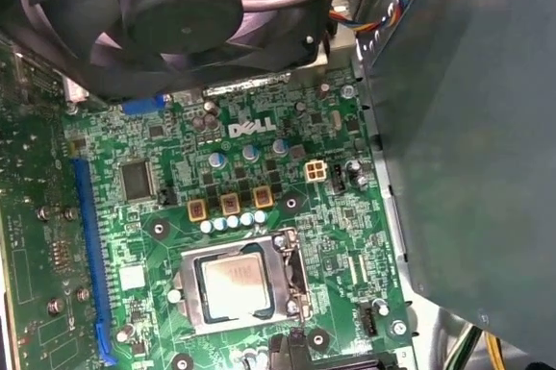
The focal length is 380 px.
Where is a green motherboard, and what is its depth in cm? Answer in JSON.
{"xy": [224, 209], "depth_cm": 20.5}
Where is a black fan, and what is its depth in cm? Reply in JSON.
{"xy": [135, 24], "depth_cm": 11.2}
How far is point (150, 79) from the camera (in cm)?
15.8
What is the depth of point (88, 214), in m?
0.20
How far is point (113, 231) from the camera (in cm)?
21.3
